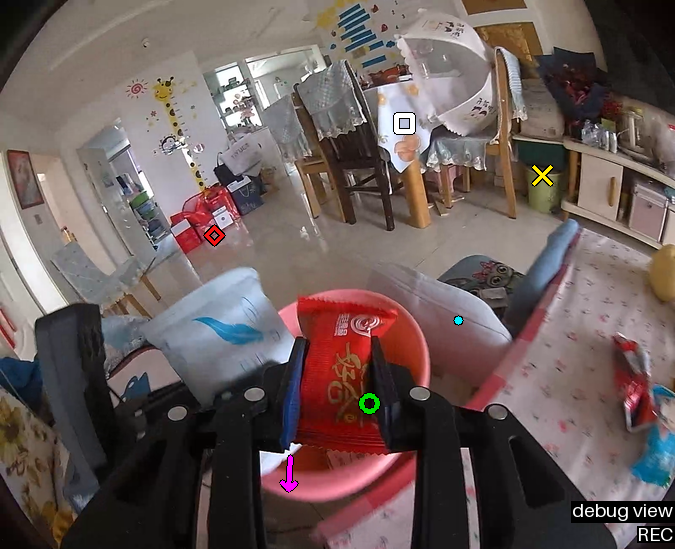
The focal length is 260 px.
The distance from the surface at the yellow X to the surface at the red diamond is 2942 mm.
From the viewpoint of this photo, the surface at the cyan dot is 282 mm away.
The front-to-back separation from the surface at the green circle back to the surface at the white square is 910 mm.
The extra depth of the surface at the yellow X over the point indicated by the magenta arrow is 821 mm.
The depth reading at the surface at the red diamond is 2601 mm.
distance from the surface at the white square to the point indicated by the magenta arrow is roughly 1261 mm
